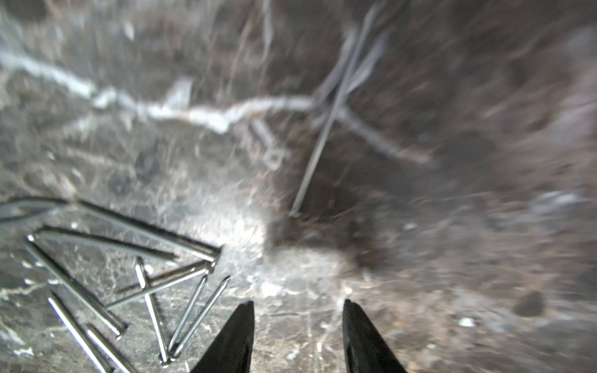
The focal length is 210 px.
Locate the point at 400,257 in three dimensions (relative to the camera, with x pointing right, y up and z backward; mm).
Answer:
(51, -30, -101)

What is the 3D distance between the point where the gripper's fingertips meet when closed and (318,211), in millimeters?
43

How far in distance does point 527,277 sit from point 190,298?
17.5 centimetres

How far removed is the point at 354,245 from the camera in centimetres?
10.1

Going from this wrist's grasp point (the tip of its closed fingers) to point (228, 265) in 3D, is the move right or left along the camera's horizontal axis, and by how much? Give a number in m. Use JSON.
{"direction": "left", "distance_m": 0.036}

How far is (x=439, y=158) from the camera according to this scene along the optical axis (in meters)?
0.083

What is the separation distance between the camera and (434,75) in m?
0.073

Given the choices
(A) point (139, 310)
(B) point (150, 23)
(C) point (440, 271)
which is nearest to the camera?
(B) point (150, 23)

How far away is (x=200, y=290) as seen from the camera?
0.389 ft

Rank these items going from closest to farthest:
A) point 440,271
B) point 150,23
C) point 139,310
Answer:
point 150,23
point 440,271
point 139,310

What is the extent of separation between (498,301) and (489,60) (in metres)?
0.107

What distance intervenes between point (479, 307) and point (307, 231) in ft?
0.323

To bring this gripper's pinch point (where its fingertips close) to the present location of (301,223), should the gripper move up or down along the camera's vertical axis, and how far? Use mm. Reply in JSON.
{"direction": "up", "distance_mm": 37}

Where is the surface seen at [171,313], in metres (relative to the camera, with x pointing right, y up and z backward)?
(-0.076, -0.070, -0.128)

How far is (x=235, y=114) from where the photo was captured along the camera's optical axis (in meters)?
0.083

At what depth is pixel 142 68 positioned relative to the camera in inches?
3.12

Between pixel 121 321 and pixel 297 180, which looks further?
pixel 121 321

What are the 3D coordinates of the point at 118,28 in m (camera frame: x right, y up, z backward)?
(-0.064, 0.055, -0.075)

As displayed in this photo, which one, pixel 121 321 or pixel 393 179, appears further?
pixel 121 321

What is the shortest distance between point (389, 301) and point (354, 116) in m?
0.092

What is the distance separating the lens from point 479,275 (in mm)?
101

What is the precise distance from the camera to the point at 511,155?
0.081 meters

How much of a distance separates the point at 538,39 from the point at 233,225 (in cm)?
12.9

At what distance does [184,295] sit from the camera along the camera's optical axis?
0.121 m

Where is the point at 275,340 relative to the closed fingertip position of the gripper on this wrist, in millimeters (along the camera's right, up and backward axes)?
(-13, -35, -34)

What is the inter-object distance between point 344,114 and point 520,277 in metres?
0.113

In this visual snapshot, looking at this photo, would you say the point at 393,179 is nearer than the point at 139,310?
Yes
